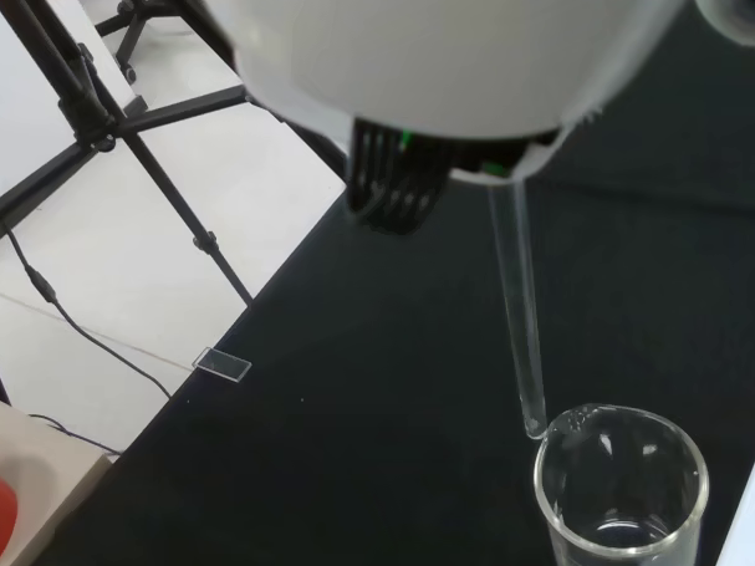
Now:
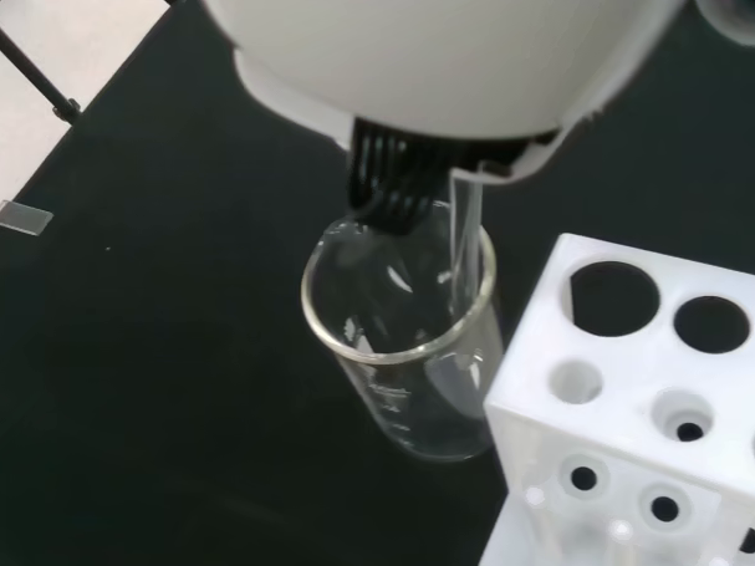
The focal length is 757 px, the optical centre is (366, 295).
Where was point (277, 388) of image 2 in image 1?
[465, 549]
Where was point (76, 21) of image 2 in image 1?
[196, 150]
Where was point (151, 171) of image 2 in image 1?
[336, 332]
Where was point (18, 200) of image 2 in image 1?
[219, 348]
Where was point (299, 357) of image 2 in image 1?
[483, 521]
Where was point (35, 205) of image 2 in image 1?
[235, 355]
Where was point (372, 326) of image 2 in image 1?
[569, 508]
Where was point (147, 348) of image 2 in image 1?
[341, 498]
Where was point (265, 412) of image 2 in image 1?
out of view
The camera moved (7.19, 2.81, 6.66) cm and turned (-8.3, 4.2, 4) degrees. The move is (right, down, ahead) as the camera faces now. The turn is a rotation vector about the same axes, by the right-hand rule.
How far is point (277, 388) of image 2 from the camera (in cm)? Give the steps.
Same point in image 1: (465, 549)
Lens distortion: small
With the camera's turn undone = (465, 549) rotated by (8.3, -4.2, -4) degrees = (419, 425)
Disparity in x = 419 − 277 = 142 px
Pixels from centre = 419 − 366 = 53 px
Depth = (focal length × move right − pixels from centre × move ahead) / disparity = (757 × 7.19 − 53 × 6.66) / 142 = (5442.83 − 352.98) / 142 = 5089.85 / 142 = 35.8 cm
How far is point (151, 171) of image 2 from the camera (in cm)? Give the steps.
Same point in image 1: (336, 332)
Lens distortion: small
With the camera's turn undone = (336, 332) rotated by (8.3, -4.2, -4) degrees = (279, 226)
Disparity in x = 279 − 151 = 128 px
Pixels from centre = 279 − 366 = -87 px
Depth = (focal length × move right − pixels from centre × move ahead) / disparity = (757 × 7.19 − (-87) × 6.66) / 128 = (5442.83 − (-579.42)) / 128 = 6022.25 / 128 = 47.0 cm
